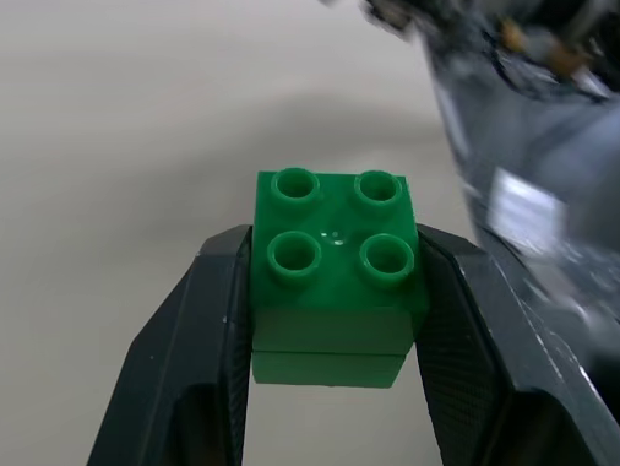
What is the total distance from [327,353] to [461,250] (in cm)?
3.3

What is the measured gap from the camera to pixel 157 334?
0.220ft

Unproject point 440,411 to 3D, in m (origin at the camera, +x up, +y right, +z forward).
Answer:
(-0.029, 0.021, 0.080)

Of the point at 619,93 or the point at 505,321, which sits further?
the point at 619,93

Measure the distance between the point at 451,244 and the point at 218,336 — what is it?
4.4 centimetres

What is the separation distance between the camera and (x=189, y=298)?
0.234ft

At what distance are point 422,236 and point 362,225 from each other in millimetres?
12

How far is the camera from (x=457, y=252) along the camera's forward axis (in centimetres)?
8.2

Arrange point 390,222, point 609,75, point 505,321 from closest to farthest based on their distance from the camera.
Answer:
point 505,321 → point 390,222 → point 609,75

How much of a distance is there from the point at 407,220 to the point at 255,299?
0.03 m

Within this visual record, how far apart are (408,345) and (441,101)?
14.29 inches

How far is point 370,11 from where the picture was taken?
1.022ft

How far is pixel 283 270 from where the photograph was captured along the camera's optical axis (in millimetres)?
83

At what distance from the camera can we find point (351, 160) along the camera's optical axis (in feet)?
1.05

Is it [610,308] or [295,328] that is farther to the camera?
[610,308]

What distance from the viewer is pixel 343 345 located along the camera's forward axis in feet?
0.30

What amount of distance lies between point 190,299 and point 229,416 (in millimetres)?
17

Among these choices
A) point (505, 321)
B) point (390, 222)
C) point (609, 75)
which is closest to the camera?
point (505, 321)

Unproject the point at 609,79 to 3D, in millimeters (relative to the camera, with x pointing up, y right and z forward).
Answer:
(108, 209, 335)

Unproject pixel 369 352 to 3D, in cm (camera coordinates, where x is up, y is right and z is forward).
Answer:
(-2.3, 1.1, 9.5)

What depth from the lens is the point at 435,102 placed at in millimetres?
411

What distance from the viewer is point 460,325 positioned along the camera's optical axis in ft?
0.23
